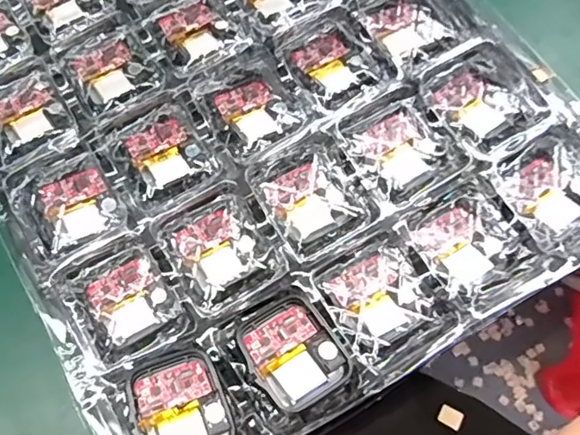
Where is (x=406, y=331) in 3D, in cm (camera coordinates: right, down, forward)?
(4.9, 5.1, 24.1)

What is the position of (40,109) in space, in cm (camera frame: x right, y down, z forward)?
(-13.1, -5.6, 26.8)

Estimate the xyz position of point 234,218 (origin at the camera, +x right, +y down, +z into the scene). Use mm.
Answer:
(-28, 1, 252)

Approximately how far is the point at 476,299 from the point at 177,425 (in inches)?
5.52

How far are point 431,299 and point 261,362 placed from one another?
82 millimetres

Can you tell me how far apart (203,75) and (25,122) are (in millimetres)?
95

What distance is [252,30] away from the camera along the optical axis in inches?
11.11

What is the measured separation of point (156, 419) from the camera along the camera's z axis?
0.674 ft

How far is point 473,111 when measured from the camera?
0.28 m

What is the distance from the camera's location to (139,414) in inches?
8.03

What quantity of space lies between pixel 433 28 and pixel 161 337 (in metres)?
0.21

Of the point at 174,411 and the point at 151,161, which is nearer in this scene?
the point at 174,411

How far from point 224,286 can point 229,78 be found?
0.11 meters

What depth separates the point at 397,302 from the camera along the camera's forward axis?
247 millimetres

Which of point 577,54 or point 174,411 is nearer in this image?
point 174,411

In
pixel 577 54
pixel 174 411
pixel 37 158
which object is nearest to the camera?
pixel 174 411

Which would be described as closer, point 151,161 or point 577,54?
point 151,161

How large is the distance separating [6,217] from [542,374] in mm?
1000

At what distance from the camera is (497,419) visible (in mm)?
448

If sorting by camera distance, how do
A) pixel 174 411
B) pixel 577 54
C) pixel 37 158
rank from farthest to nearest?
1. pixel 577 54
2. pixel 37 158
3. pixel 174 411

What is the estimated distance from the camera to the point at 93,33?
0.28m

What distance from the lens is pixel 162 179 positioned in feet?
0.85

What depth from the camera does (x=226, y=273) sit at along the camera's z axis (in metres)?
0.25
